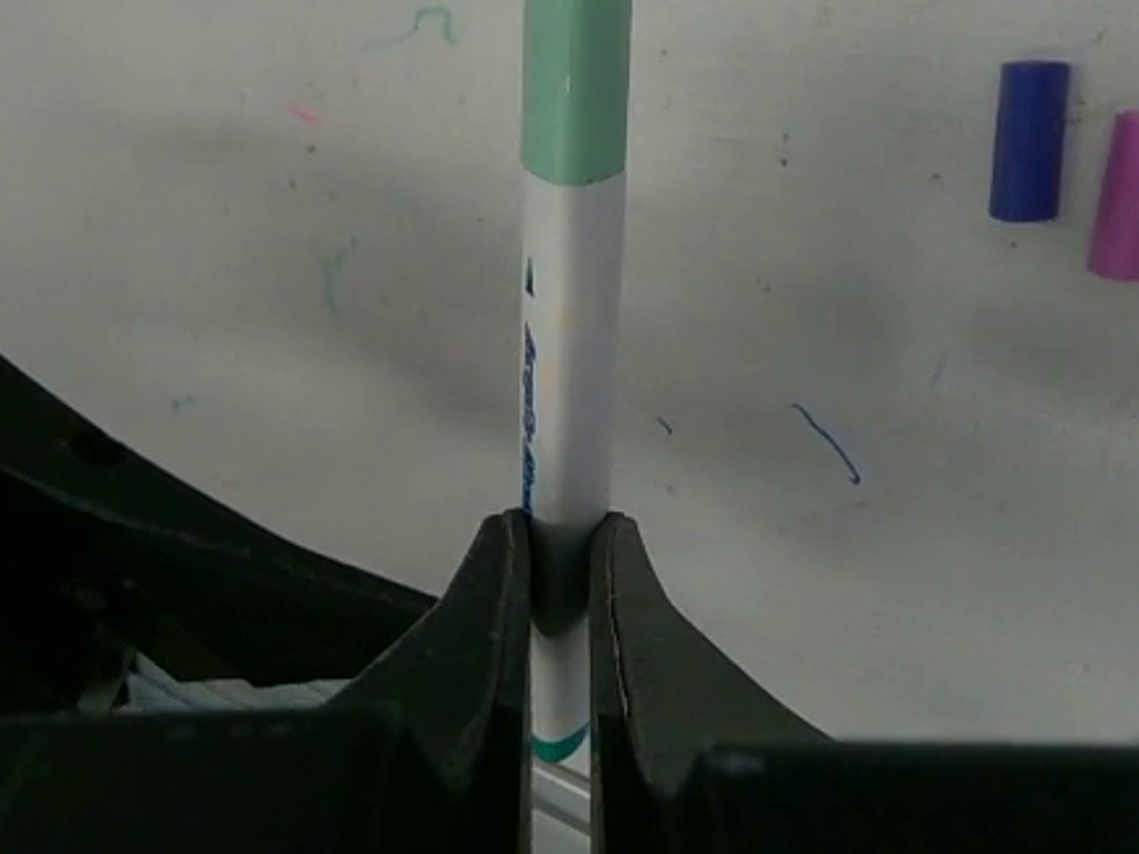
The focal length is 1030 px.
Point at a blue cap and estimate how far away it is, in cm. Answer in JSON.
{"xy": [1030, 84], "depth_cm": 19.3}
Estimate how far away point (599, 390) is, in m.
0.129
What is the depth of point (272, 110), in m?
0.321
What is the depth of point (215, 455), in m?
0.392
